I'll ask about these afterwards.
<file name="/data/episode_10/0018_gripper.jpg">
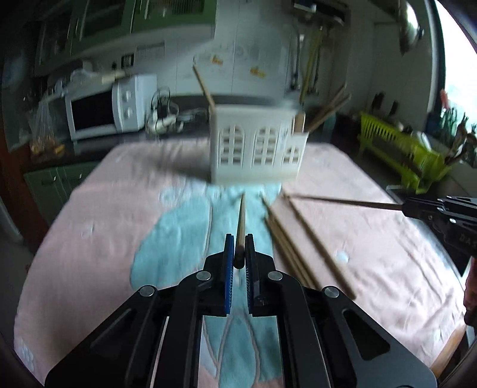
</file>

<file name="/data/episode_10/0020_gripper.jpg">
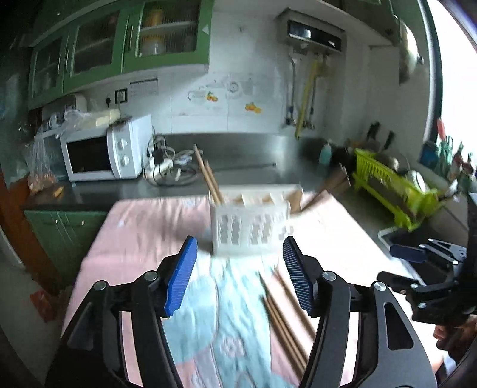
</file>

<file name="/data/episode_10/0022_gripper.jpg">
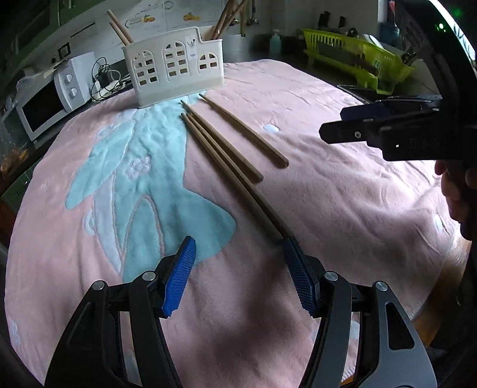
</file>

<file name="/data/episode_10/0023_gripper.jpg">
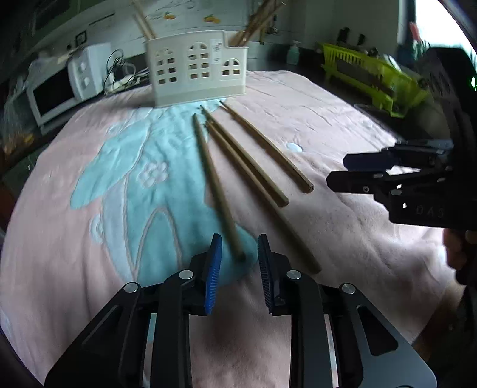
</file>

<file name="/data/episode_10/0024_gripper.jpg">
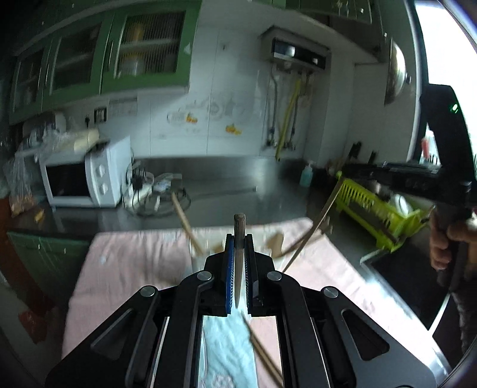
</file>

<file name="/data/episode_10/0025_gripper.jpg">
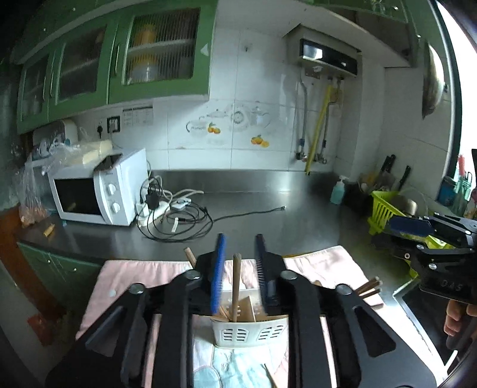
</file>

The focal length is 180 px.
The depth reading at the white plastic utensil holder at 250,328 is 22.3 cm.
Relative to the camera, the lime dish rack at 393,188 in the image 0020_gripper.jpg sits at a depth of 54.1 cm.
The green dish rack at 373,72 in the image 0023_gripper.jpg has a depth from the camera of 41.6 cm.
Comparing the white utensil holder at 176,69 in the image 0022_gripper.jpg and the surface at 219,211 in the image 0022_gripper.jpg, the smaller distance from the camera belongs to the surface at 219,211 in the image 0022_gripper.jpg.
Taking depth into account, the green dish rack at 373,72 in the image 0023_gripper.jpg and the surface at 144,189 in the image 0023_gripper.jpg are 75.4 cm apart.
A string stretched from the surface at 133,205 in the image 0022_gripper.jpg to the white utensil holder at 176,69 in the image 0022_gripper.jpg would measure 27.7 cm.
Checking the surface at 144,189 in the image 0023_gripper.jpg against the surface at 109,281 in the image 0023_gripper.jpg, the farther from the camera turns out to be the surface at 144,189 in the image 0023_gripper.jpg.
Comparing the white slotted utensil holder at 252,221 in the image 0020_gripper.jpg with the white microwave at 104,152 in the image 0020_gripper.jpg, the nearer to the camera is the white slotted utensil holder.
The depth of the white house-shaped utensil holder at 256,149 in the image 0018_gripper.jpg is 32.6 cm.
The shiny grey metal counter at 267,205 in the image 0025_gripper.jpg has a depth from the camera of 87.8 cm.
